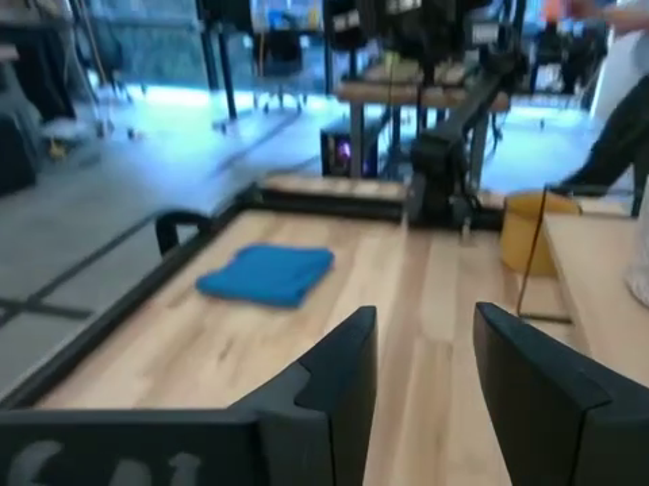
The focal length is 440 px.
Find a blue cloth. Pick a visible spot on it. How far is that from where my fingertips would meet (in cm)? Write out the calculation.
Where the fingertips would meet: pixel (423, 324), depth ≈ 11.0 cm
Blue cloth: pixel (268, 277), depth ≈ 61.1 cm
Ahead = object depth - fingertip depth = 61.1 - 11.0 = 50.1 cm
Right of the fingertips ≈ -17.0 cm
Down from the fingertips ≈ 2.3 cm
Straight-line distance = √(ahead² + right² + down²) = √(50.1² + (-17.0)² + 2.3²) = 53.0 cm
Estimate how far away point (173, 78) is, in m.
4.602
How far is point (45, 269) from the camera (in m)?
2.125
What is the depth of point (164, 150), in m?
3.693
